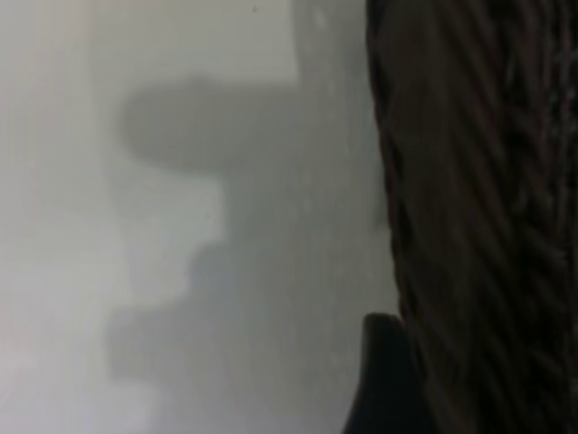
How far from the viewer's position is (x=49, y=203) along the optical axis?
8.35 inches

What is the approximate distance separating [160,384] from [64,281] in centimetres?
5.1

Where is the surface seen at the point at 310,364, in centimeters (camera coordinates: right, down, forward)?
(0.8, 5.6, 22.4)

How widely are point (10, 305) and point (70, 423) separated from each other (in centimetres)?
4.9

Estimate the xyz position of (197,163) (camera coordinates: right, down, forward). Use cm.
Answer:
(-3.3, -1.9, 21.5)

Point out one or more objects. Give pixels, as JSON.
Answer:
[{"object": "dark woven wall", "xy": [476, 223]}]

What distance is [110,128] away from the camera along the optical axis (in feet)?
0.69

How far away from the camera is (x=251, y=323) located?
221 mm

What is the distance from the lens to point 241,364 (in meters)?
0.22

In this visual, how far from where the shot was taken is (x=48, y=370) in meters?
0.22

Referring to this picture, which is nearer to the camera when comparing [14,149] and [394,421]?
[394,421]

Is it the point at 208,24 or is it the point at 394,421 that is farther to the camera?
the point at 208,24

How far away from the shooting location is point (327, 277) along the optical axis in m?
0.22

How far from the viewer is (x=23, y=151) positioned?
209 millimetres

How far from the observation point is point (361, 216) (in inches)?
8.68

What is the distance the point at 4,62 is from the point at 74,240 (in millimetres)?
65

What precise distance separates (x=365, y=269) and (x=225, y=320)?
0.06 metres
